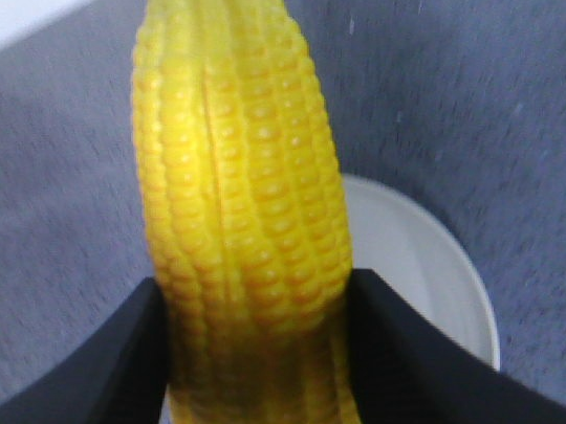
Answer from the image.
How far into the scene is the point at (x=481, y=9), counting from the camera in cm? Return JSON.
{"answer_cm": 35.7}
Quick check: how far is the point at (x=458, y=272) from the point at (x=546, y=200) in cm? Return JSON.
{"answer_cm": 6.9}
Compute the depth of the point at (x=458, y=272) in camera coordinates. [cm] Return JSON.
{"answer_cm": 30.4}
